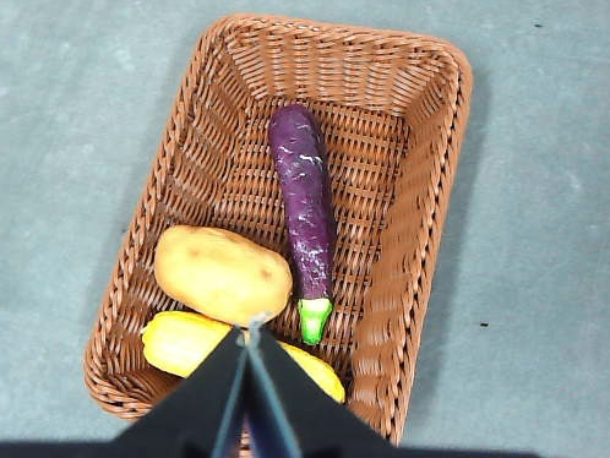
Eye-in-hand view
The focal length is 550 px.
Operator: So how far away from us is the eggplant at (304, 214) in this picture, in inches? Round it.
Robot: Around 15 in.
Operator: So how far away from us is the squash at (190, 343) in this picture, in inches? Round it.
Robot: Around 14 in.
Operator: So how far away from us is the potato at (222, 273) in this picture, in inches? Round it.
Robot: Around 13 in.
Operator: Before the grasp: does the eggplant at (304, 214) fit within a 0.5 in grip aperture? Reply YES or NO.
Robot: NO.
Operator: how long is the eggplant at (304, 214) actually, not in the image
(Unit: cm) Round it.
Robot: Around 16 cm.
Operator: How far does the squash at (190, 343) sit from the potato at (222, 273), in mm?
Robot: Around 49 mm.
